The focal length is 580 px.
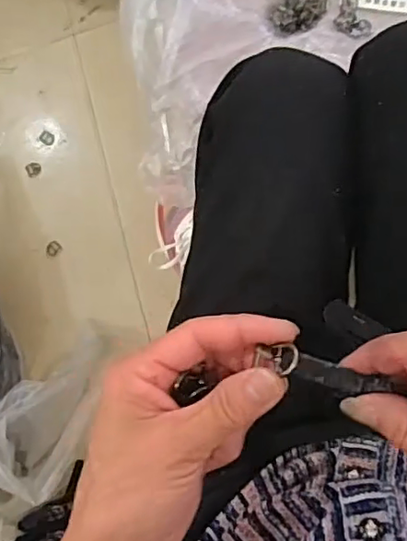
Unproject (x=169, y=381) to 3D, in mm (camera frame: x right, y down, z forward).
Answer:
(-15, 50, 260)

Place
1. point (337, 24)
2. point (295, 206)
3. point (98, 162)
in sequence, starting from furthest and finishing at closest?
point (98, 162) > point (337, 24) > point (295, 206)

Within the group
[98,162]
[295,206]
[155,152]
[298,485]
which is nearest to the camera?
[298,485]

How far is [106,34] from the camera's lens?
2.776 feet

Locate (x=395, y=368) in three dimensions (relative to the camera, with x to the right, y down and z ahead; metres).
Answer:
(0.082, 0.042, 0.246)

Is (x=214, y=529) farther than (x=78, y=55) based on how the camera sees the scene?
No

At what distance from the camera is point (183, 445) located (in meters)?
0.24

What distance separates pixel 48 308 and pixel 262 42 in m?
0.46

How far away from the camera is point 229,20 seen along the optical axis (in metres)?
0.61

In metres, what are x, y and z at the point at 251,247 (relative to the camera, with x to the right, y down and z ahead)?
(0.031, -0.015, 0.376)

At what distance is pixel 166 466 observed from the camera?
0.781 feet

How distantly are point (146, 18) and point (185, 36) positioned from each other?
0.05 metres

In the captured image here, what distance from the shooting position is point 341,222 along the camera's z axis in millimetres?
374

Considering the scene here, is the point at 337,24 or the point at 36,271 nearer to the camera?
the point at 337,24

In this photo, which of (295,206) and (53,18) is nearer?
(295,206)

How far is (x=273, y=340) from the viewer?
0.26 m

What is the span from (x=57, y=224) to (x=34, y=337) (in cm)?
16.4

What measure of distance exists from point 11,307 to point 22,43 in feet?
1.30

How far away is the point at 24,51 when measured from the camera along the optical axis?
2.868 ft

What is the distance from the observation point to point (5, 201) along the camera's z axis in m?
0.85

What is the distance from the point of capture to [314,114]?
1.215ft

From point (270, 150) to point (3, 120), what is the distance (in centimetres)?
61.0

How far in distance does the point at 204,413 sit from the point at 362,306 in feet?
0.55
